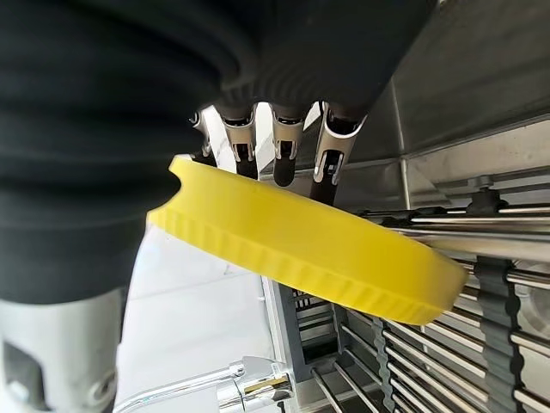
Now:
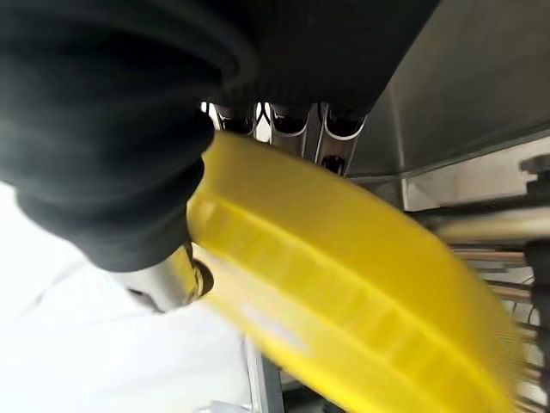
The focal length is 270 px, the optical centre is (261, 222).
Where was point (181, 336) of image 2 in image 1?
[212, 307]
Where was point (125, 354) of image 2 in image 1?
[166, 323]
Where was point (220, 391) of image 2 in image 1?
[248, 351]
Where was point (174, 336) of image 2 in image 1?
[206, 307]
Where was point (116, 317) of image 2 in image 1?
[156, 294]
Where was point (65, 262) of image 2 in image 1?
hidden
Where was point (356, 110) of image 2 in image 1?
on the gripper
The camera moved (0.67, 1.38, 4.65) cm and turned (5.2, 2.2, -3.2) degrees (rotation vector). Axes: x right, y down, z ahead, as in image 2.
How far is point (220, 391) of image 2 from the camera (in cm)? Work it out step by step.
Match in image 1: (248, 351)
Lens distortion: small
Without the rotation = (248, 351) rotated by (-5.2, -2.2, 3.2) degrees = (228, 382)
Shift in y = 382 − 391 = -9 px, too small to triangulate
Estimated depth ≈ 43.8 cm
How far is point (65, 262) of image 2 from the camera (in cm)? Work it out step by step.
Match in image 1: hidden, so can't triangulate
Estimated depth ≈ 38.2 cm
